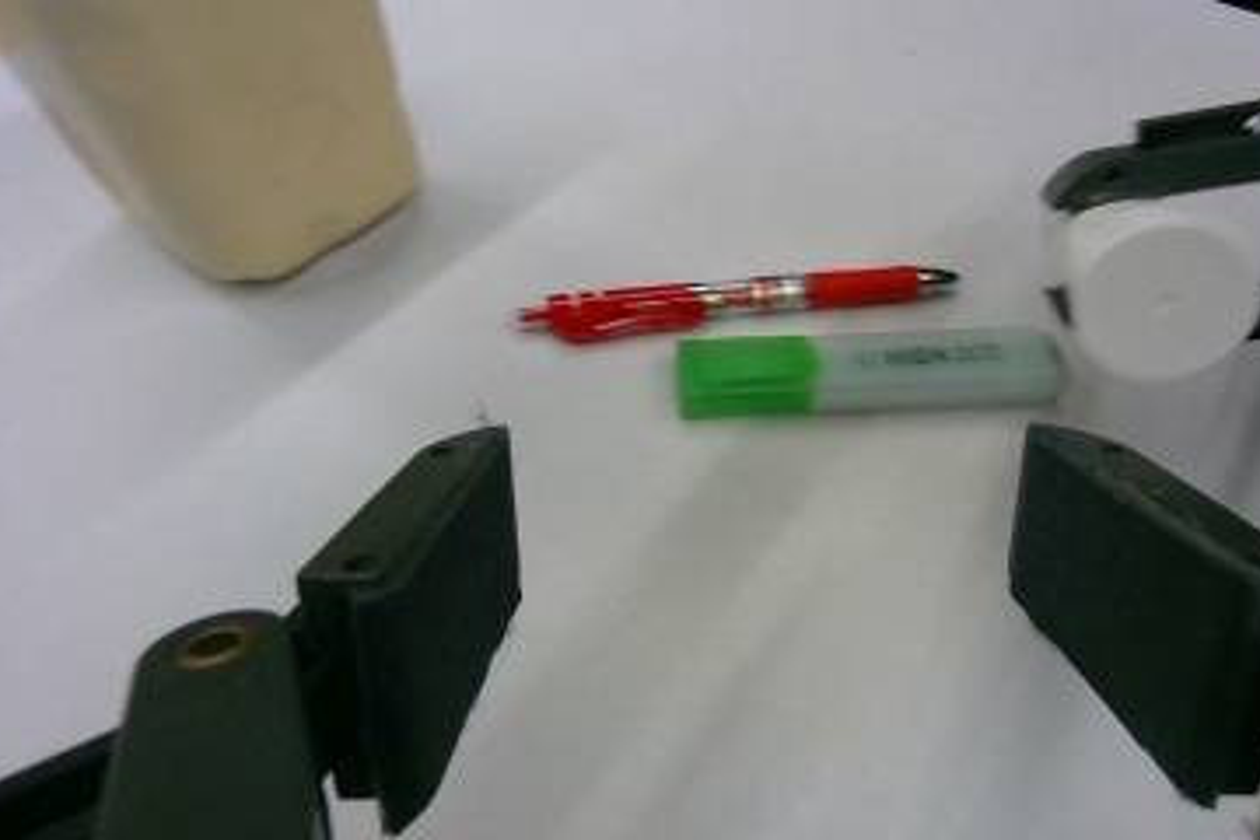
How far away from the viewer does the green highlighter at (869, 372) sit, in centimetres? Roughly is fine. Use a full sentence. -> The distance from the camera to the green highlighter at (869, 372) is 23 centimetres.
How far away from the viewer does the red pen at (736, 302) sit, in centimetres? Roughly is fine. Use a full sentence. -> The distance from the camera to the red pen at (736, 302) is 25 centimetres.
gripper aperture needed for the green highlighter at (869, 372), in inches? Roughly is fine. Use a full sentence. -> To fit around the green highlighter at (869, 372), the fingers should spread 1 inch.
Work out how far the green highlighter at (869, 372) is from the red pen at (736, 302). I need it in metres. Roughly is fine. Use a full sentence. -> A string stretched from the green highlighter at (869, 372) to the red pen at (736, 302) would measure 0.05 metres.
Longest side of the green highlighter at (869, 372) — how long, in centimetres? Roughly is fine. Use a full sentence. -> Based on the photo, the length of the green highlighter at (869, 372) is estimated at 12 centimetres.
